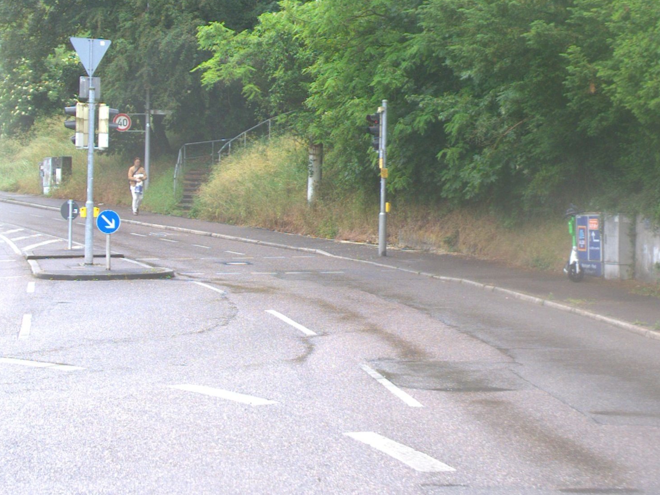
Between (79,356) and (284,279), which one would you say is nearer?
(79,356)

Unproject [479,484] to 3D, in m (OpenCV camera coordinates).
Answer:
(0.86, 1.35, 8.86)

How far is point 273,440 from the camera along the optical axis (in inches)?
404

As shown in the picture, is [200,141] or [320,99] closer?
[320,99]

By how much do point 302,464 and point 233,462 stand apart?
45 cm

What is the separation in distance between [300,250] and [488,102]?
638 cm

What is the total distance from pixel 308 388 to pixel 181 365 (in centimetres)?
224

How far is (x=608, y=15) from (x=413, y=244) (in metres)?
14.8

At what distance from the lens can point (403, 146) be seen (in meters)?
34.0

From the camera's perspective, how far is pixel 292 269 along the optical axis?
29.7m

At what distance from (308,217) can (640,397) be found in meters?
28.4

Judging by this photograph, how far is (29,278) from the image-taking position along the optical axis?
2657 centimetres

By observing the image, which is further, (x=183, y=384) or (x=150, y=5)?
(x=150, y=5)

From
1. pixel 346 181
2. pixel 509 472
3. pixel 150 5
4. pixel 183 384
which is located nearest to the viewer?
pixel 509 472

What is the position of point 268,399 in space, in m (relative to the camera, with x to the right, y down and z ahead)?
(-0.50, 1.21, 12.36)

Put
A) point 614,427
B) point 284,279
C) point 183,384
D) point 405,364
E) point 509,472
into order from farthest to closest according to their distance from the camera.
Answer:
point 284,279, point 405,364, point 183,384, point 614,427, point 509,472

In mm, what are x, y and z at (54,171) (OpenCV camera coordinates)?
(-10748, -2956, 59801)

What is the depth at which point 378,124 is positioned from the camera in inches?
1486

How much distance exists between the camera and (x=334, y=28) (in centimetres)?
3275

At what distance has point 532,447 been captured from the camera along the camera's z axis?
10.1 m

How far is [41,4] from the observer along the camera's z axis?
171 feet

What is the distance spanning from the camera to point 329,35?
112 feet

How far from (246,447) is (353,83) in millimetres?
23984
